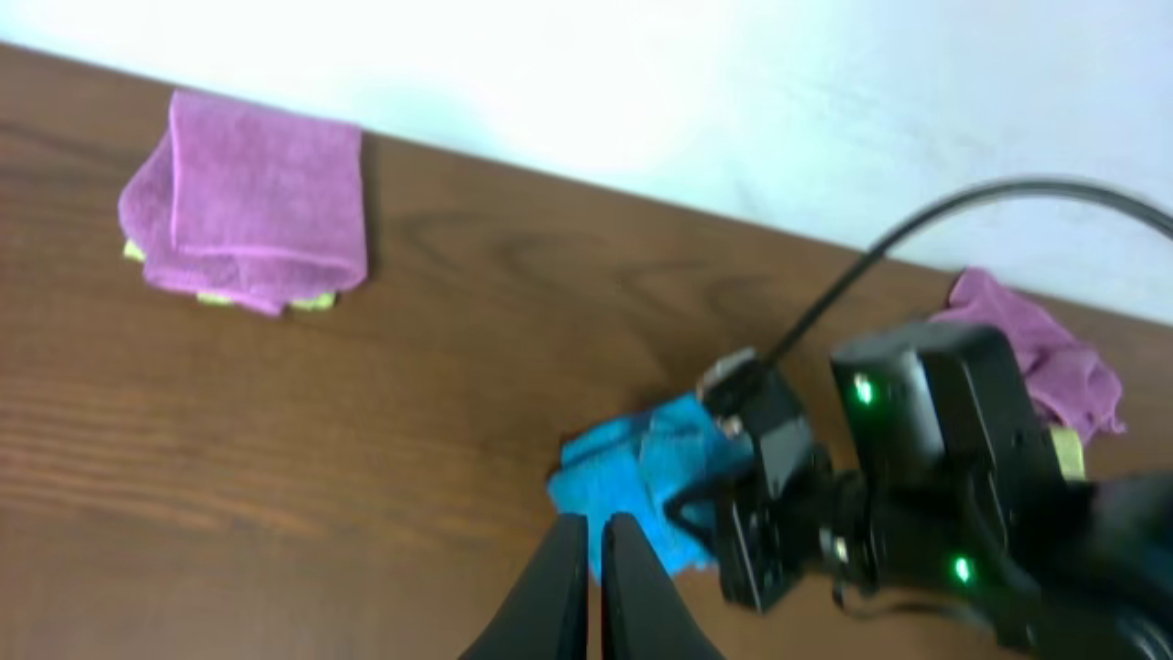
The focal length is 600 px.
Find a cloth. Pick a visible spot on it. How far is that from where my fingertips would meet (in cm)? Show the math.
Where the fingertips would meet: pixel (584, 541), depth ≈ 9.5 cm
Cloth: pixel (1073, 384), depth ≈ 61.4 cm
Forward = object depth − fingertip depth = 61.4 − 9.5 = 51.9 cm
Right of the fingertips ≈ 50.4 cm
Down from the fingertips ≈ 2.1 cm
Straight-line distance = √(forward² + right² + down²) = √(51.9² + 50.4² + 2.1²) = 72.4 cm
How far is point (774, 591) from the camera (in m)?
0.317
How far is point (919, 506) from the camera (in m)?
0.261
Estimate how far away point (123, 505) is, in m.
0.359
